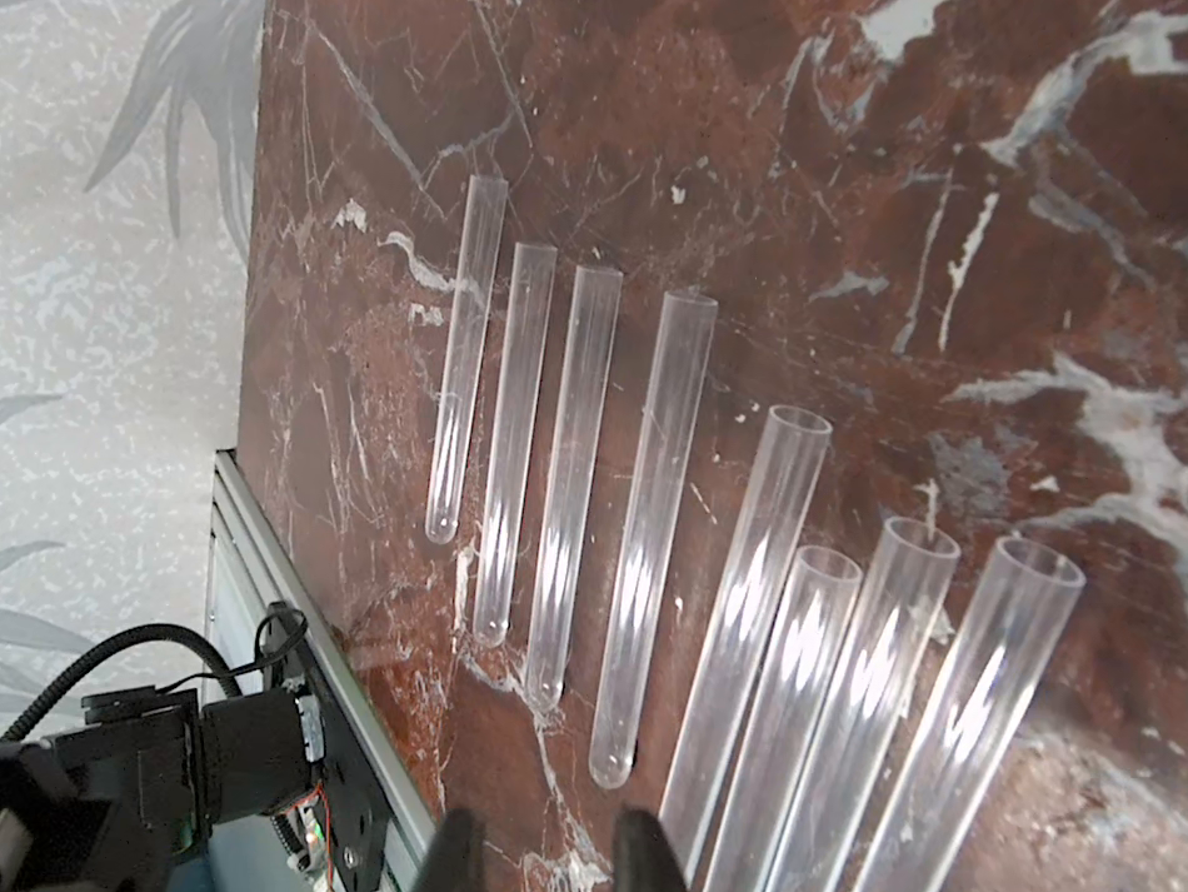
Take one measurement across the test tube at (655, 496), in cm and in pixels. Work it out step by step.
True span ≈ 15.9 cm
Edge pixels: (605, 786), (692, 291)
Span in pixels = √((692 − 605)² + (786 − 291)²) = 503 px
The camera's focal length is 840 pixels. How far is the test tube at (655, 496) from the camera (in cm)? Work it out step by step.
Depth = focal length × true span / span in pixels = 840 × 15.9 / 503 = 26.6 cm
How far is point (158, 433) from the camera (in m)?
0.73
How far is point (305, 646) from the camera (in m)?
0.53
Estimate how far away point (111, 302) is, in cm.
67.9
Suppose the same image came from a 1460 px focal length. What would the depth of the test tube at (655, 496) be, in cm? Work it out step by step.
Depth = focal length × true span / span in pixels = 1460 × 15.9 / 503 = 46.2 cm
